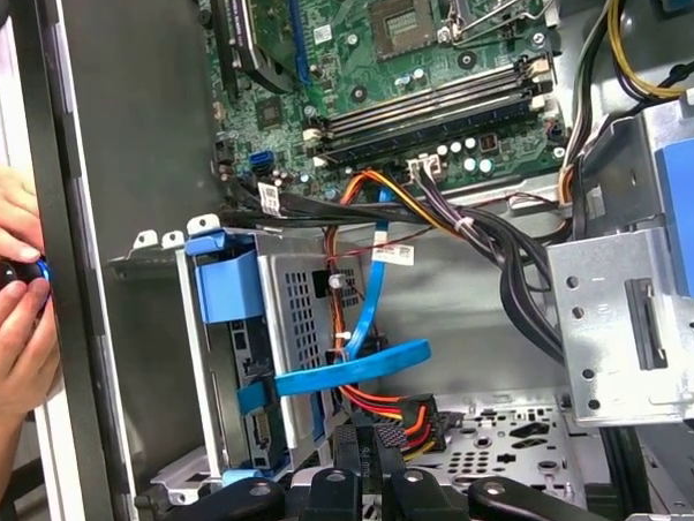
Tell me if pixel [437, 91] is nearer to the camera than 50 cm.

yes

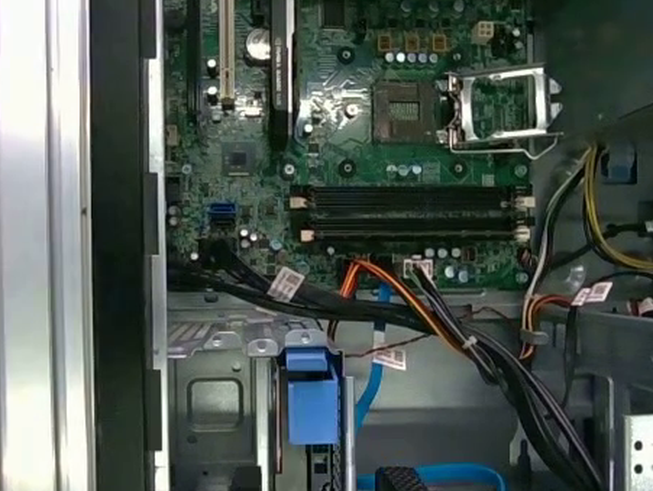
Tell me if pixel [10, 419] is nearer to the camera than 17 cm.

no

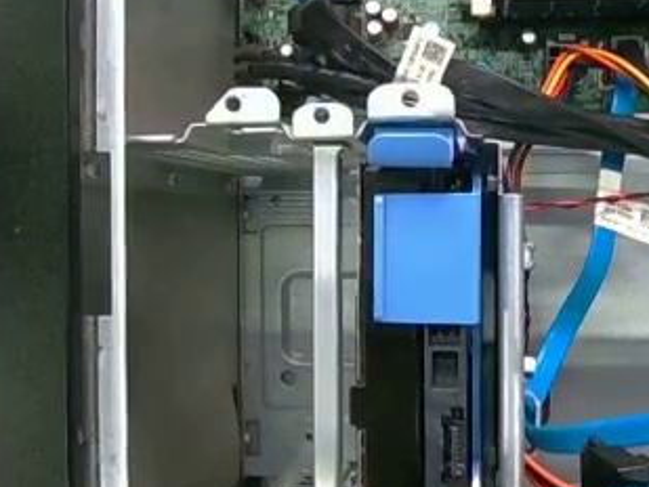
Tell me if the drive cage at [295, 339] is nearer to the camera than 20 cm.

no

